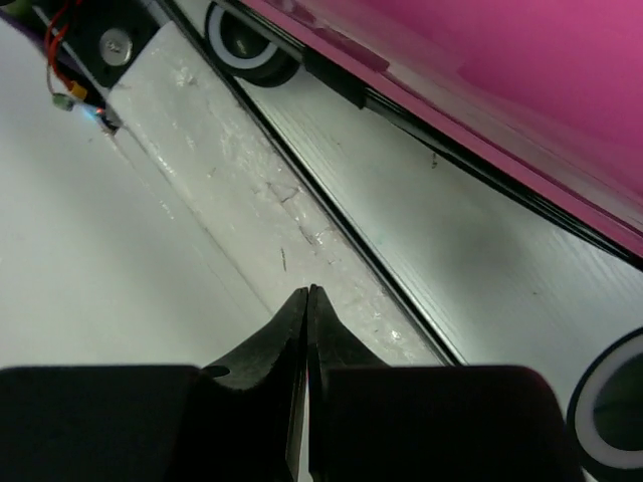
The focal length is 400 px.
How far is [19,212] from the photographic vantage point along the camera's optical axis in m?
0.387

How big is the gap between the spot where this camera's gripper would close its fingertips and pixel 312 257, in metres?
0.155

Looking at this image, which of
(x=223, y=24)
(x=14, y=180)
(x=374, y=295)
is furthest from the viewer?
(x=14, y=180)

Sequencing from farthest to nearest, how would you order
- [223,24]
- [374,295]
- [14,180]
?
[14,180] > [374,295] > [223,24]

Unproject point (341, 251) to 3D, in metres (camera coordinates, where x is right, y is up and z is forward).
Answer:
(0.013, -0.006, 0.297)

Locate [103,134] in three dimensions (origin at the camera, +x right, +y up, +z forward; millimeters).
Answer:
(-191, 96, 342)

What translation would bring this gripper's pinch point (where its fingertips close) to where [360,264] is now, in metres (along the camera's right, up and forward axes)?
(0.032, 0.004, 0.146)

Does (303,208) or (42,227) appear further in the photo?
(42,227)

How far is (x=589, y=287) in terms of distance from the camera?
25.6 centimetres

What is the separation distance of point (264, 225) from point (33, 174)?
0.798ft

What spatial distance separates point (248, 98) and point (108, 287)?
222 mm

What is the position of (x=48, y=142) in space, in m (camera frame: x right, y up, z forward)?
(-0.252, 0.094, 0.361)

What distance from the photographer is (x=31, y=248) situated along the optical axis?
0.391 meters

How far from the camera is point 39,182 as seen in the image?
14.65 inches

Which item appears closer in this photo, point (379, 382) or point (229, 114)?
point (379, 382)

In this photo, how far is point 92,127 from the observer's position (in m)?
0.345

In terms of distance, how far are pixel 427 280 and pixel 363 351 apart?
0.691 ft

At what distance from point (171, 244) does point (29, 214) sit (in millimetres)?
164

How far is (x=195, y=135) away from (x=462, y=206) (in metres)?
0.210

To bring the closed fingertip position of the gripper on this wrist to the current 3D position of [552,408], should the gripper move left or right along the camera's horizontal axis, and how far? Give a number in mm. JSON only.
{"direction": "right", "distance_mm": 24}

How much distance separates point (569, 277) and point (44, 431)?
0.293 meters

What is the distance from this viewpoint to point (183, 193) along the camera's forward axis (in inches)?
12.83

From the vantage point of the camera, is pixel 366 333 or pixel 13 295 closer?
pixel 366 333

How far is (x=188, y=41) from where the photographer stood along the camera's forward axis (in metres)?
0.303

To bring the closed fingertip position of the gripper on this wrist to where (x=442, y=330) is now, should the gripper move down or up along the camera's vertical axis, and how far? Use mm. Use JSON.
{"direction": "down", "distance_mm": 44}

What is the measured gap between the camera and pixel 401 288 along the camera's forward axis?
11.54 inches

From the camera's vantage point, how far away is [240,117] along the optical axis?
30.0 centimetres
